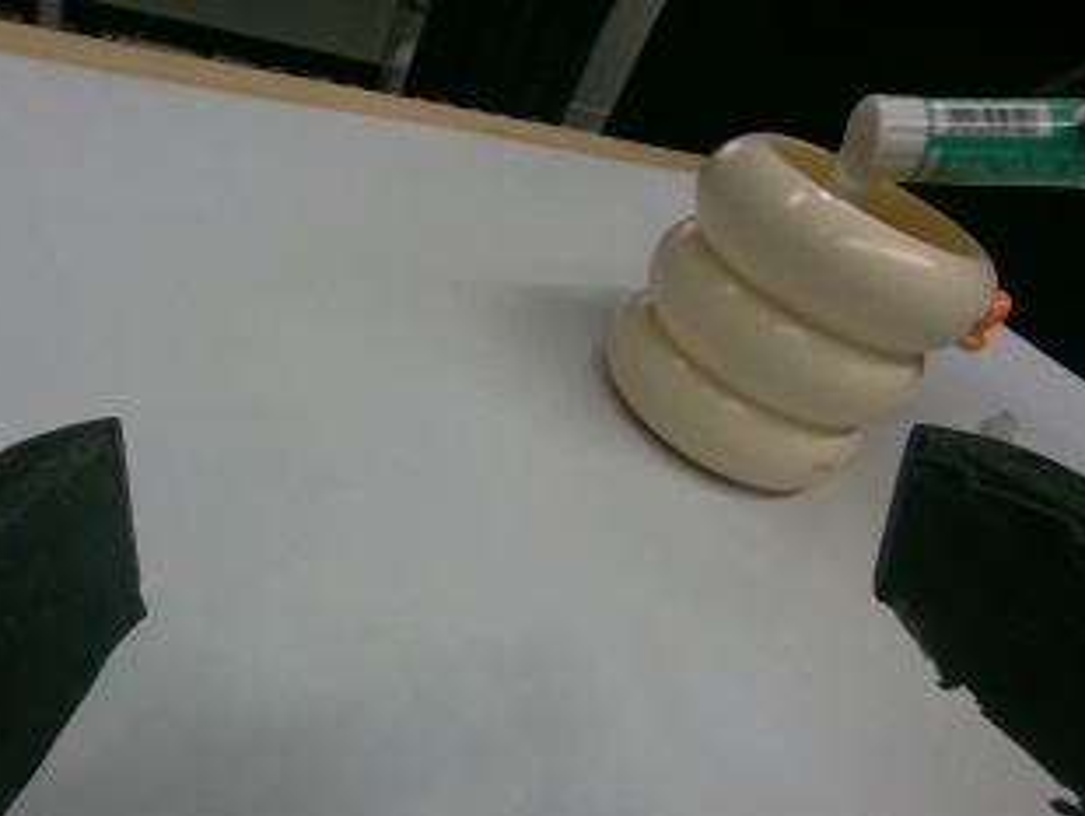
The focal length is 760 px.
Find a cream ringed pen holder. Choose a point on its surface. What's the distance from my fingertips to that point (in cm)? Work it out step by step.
Where the fingertips would meet: at (498, 471), depth ≈ 11.4 cm
Cream ringed pen holder: at (813, 288), depth ≈ 22.9 cm
Ahead = object depth − fingertip depth = 22.9 − 11.4 = 11.5 cm
Right of the fingertips ≈ 10.5 cm
Down from the fingertips ≈ -4.7 cm
Total distance = √(ahead² + right² + down²) = √(11.5² + 10.5² + (-4.7)²) = 16.3 cm
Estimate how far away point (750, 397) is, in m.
0.254
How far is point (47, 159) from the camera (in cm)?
27.8
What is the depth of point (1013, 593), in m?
0.068
